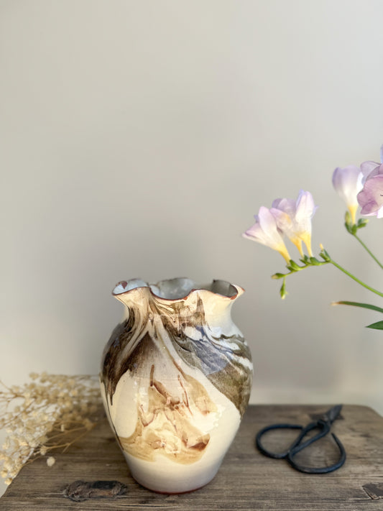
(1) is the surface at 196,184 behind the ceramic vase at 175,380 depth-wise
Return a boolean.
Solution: true
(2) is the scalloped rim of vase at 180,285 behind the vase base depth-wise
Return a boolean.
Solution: true
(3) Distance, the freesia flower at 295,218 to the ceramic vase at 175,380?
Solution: 17.4cm
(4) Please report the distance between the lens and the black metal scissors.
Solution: 60.1cm
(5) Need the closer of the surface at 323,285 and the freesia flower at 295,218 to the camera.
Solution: the freesia flower at 295,218
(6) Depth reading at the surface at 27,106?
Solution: 67.3cm
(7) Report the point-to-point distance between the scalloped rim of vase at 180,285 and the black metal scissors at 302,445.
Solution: 19.6cm
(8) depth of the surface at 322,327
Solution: 69.8cm
